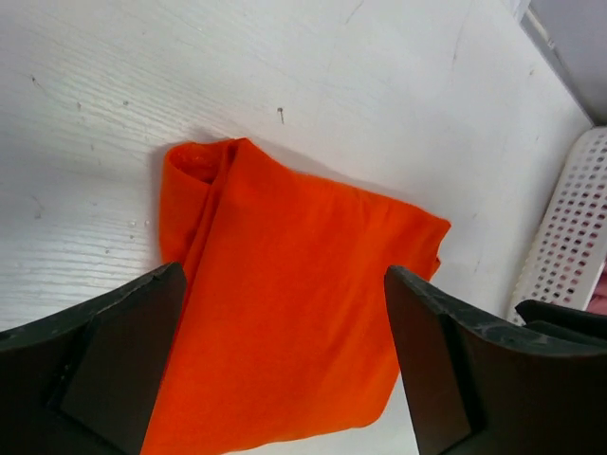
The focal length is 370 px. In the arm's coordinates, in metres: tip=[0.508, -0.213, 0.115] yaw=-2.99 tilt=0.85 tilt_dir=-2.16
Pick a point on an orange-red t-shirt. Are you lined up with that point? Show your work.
Orange-red t-shirt: at (285, 313)
Going straight down, the gripper lands at: (218, 237)
Gap right in the image ≈ 0.042 m
Gap up in the image ≈ -0.059 m
Image right, in the arm's axes = (cos(yaw), sin(yaw)) = (cos(-2.99), sin(-2.99)) = (-0.989, -0.151)
Image up, in the arm's axes = (-sin(yaw), cos(yaw)) = (0.151, -0.989)
Move = gap right · image right + gap up · image up = 0.042 · (-0.989, -0.151) + (-0.059) · (0.151, -0.989) = (-0.050, 0.052) m
Target = tip + move = (0.508, -0.213) + (-0.050, 0.052) = (0.458, -0.161) m
Distance to move = √((-0.050)² + 0.052²) = 0.072 m
Lined up (within 0.02 m)? 0.072 ≥ 0.02, so no
